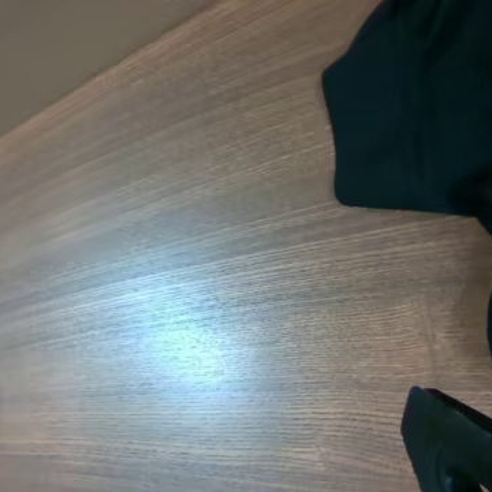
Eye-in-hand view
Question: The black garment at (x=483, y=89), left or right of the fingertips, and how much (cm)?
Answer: 14.9cm right or so.

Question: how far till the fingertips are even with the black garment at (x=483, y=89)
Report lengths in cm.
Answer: About 17.6cm.

